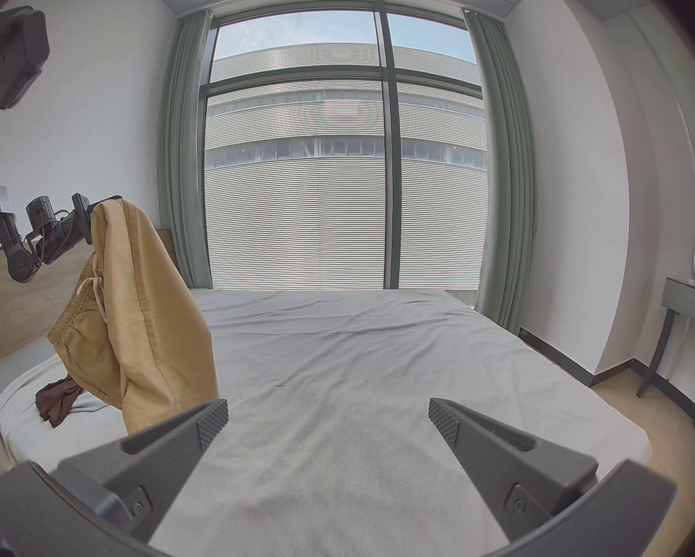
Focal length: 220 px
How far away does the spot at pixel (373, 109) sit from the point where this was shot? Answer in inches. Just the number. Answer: 55.8
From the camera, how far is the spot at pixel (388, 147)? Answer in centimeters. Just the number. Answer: 140.1
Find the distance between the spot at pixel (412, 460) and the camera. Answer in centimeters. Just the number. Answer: 30.6
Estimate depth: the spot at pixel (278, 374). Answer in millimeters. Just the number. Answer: 557
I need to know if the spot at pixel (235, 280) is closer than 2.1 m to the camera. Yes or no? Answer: Yes.
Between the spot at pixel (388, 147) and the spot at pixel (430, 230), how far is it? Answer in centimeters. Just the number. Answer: 65.0
